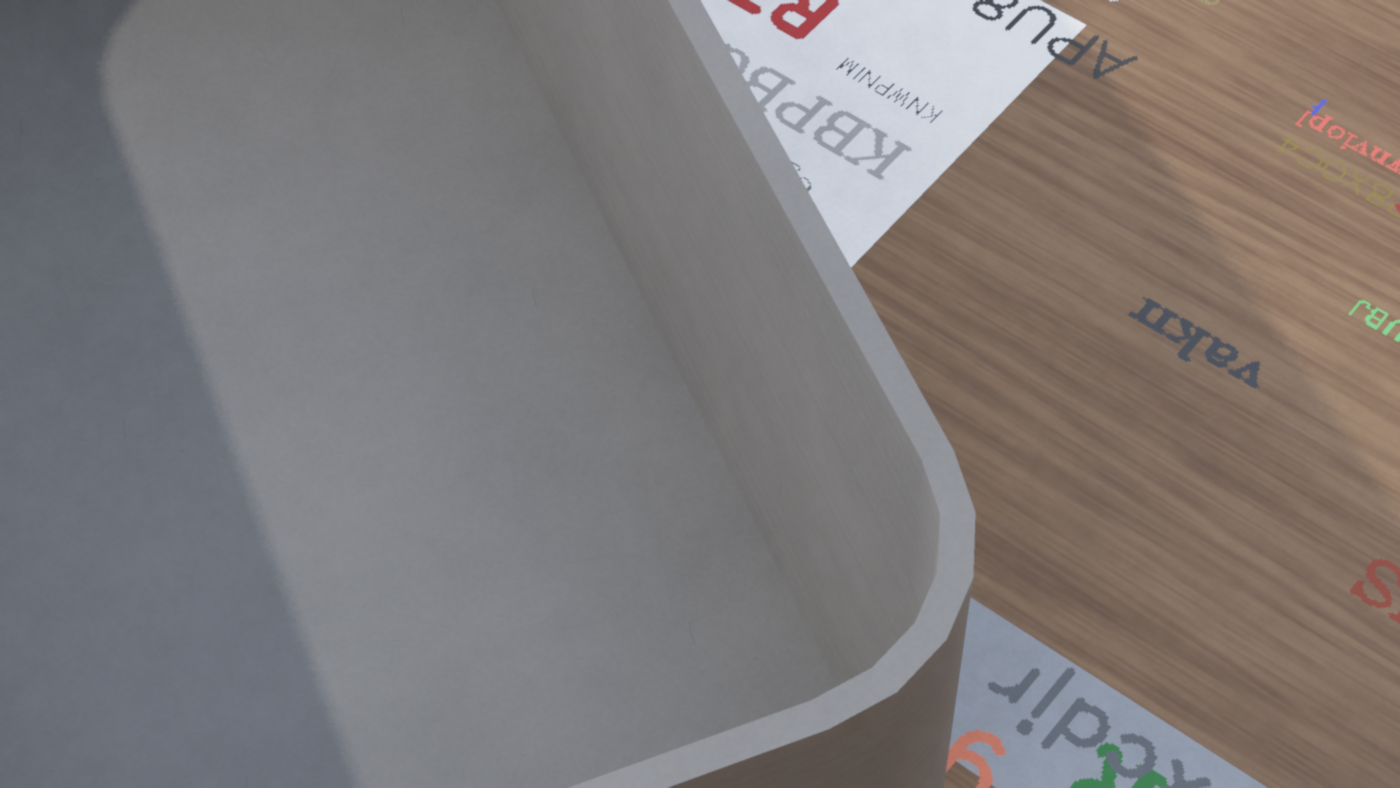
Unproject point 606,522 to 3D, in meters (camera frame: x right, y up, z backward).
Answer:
(-0.015, -0.021, -0.435)

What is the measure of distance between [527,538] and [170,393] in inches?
2.66

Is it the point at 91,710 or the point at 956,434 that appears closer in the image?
the point at 91,710

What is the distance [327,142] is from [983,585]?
145 millimetres

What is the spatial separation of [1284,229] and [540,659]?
0.16m

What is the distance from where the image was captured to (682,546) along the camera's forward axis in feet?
1.42

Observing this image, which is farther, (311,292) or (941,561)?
(311,292)

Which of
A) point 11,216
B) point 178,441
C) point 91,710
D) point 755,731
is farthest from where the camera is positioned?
point 11,216

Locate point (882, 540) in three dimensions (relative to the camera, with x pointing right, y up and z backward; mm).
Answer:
(25, -20, -365)

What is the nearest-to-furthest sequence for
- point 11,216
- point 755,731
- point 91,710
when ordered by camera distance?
point 755,731 < point 91,710 < point 11,216

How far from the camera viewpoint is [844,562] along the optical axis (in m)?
0.39

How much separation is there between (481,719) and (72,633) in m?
0.07

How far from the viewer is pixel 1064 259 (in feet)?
1.54

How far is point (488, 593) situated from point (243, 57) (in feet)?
0.42

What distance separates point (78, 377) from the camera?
1.486ft

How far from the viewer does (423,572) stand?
0.43 m

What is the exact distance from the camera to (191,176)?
18.86 inches

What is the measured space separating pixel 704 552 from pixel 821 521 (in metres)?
0.04

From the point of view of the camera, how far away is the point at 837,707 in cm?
31.5

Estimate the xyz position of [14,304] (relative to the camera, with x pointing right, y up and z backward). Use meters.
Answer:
(-0.118, 0.015, -0.462)

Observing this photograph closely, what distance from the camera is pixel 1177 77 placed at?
0.50 metres

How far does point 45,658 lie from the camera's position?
0.42 meters
